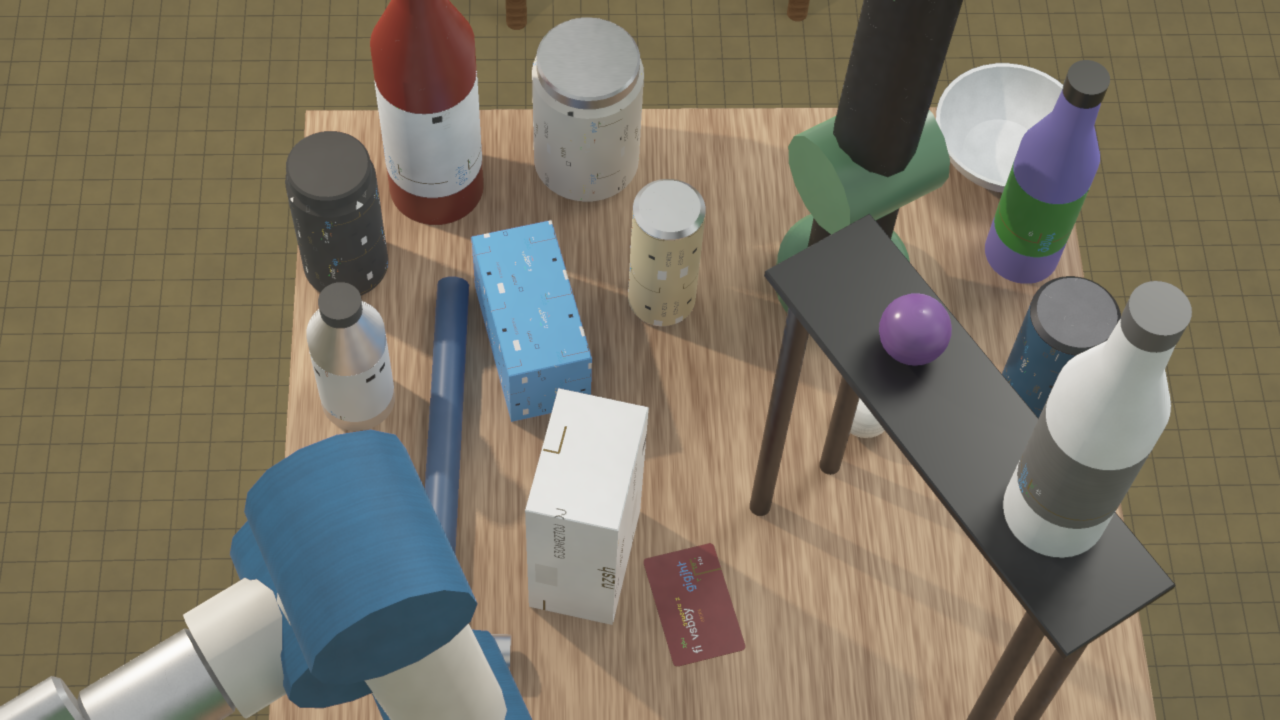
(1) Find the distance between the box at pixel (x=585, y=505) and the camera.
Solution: approximately 4.2 feet
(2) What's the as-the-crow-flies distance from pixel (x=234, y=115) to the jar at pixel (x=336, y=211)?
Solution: approximately 3.9 feet
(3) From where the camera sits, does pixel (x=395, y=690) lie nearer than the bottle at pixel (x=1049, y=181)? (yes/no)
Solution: yes
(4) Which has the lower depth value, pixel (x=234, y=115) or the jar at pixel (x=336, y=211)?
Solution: the jar at pixel (x=336, y=211)
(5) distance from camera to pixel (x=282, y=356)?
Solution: approximately 7.9 feet
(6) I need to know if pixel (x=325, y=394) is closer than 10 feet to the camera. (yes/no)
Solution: yes
